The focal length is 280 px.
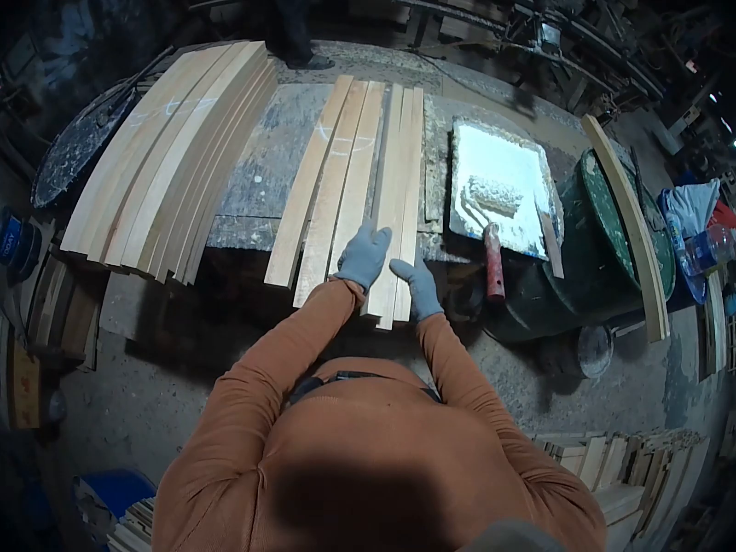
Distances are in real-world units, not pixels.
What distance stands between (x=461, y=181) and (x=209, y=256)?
0.990m

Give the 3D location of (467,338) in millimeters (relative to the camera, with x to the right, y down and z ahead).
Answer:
(508, 320, 1359)

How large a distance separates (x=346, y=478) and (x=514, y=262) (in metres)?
0.558

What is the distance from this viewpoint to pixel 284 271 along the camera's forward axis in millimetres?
478

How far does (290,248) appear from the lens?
1.616ft

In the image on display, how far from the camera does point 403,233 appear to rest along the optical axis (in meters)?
0.498

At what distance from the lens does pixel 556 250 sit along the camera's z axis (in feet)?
1.671

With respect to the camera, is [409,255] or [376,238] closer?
[376,238]

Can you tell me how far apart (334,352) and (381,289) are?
910 millimetres

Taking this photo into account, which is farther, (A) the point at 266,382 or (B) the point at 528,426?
(B) the point at 528,426

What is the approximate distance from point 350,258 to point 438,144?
42.8 centimetres

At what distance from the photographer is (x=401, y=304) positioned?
0.459 m

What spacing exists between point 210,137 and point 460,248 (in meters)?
0.554

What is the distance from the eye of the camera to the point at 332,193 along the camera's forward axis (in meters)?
0.534

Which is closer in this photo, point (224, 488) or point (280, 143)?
point (224, 488)

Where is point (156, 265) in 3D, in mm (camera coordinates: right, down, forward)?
(-335, -16, 353)

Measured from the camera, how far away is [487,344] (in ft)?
4.520

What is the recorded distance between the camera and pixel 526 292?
0.958 metres

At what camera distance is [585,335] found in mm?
1015

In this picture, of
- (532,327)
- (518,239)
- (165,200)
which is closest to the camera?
(165,200)

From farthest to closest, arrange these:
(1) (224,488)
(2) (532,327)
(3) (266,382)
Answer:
(2) (532,327), (3) (266,382), (1) (224,488)

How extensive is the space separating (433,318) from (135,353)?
1693mm

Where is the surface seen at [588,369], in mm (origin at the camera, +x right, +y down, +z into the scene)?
(1040, 445, 979)
